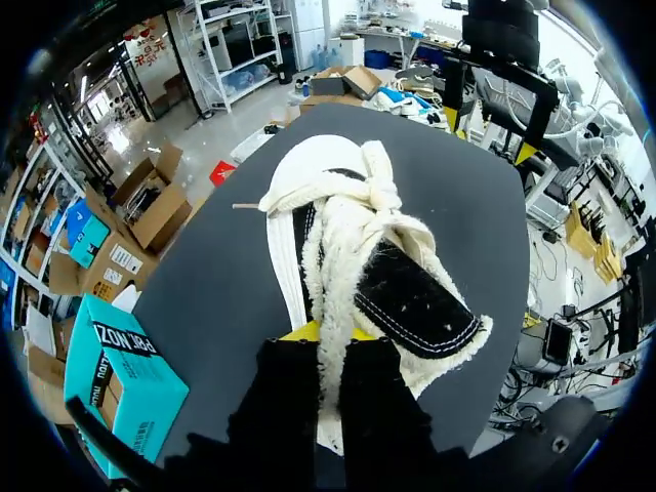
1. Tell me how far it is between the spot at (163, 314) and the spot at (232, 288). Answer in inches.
6.7
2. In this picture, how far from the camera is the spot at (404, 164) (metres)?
0.440
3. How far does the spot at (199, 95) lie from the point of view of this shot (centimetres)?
210.3
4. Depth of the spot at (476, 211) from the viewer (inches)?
14.5
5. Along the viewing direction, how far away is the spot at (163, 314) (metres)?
0.308
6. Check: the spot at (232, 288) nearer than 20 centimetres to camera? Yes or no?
No.
